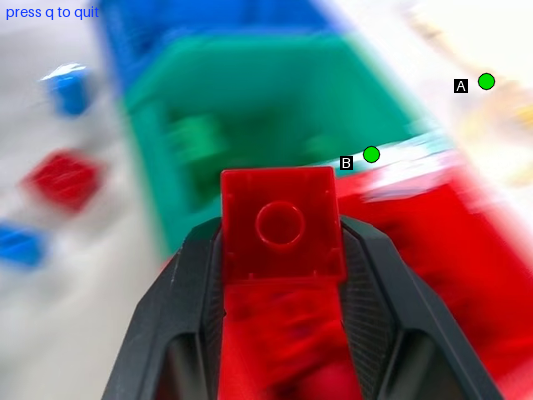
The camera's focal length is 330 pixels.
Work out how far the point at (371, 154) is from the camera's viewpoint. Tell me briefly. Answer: The point at (371, 154) sits about 194 millimetres away.
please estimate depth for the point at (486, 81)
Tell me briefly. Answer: Looks like 467 millimetres.
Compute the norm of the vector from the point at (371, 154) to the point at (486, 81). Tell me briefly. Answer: Looks like 400 millimetres.
